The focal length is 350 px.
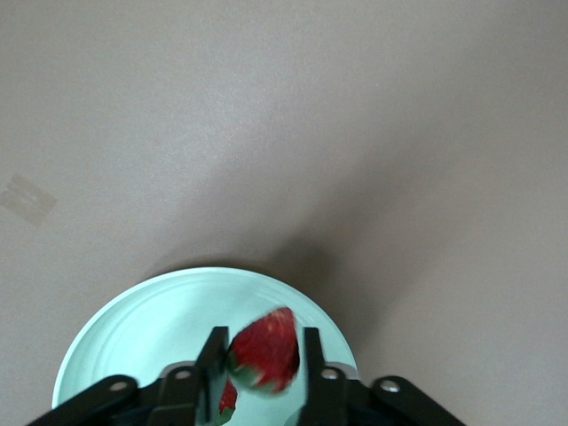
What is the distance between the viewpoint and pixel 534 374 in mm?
276

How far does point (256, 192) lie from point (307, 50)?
9.9 cm

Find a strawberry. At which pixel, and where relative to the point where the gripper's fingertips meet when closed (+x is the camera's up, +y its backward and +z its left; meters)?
(264, 349), offset (0.009, 0.027, -0.001)

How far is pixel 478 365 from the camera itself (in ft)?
0.884

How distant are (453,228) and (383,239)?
0.054 meters

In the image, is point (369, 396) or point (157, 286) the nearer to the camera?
point (369, 396)

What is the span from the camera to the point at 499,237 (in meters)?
0.256

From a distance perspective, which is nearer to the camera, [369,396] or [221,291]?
[369,396]

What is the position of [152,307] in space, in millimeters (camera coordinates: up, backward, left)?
(-61, -229, 90)

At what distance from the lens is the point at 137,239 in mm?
230

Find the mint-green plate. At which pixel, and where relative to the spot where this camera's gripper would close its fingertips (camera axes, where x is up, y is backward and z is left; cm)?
(141,329), offset (-1.4, -6.8, 8.8)

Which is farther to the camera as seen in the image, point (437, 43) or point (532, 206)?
point (532, 206)

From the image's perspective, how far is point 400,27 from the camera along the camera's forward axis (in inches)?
8.98

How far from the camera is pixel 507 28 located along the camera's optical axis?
235 millimetres

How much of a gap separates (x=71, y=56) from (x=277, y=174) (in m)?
0.147

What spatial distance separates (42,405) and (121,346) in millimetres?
75

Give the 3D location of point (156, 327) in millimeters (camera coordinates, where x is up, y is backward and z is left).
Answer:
(-76, -234, 89)

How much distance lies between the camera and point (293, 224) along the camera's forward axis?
239mm

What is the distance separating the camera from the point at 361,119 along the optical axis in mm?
234
